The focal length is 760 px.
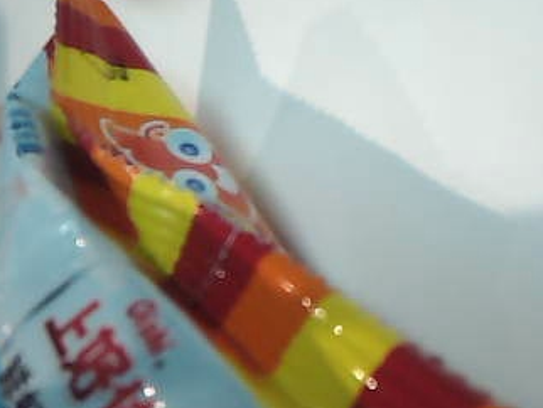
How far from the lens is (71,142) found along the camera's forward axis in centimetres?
11.6

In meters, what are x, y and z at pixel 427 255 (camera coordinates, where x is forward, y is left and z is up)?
(0.116, -0.024, -0.008)

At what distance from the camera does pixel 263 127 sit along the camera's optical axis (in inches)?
5.86

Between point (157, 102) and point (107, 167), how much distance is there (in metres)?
0.02

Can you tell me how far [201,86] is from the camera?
6.57 inches

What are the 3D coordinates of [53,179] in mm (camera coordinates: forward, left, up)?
(104, 29, 3)

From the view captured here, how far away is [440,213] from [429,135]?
0.48 inches

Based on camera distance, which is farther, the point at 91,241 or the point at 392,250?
the point at 392,250

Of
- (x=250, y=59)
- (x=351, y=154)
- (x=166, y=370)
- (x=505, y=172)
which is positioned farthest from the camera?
(x=250, y=59)

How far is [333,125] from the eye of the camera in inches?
5.26

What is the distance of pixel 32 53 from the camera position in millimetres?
243

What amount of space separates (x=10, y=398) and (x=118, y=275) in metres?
0.02

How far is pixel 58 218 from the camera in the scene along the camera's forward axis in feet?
0.32

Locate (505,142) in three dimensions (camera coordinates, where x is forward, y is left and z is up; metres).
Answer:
(0.106, -0.033, 0.009)

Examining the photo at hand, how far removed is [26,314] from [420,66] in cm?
6.8

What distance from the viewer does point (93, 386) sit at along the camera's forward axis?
0.281ft

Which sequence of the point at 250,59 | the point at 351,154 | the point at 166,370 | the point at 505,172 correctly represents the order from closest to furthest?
the point at 166,370 < the point at 505,172 < the point at 351,154 < the point at 250,59

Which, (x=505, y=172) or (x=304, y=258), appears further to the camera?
(x=304, y=258)

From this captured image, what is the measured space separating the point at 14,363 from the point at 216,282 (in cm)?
2.7

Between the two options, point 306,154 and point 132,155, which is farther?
point 306,154

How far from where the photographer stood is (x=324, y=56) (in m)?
0.14

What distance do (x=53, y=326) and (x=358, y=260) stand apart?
0.05m

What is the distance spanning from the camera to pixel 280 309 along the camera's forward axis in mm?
98
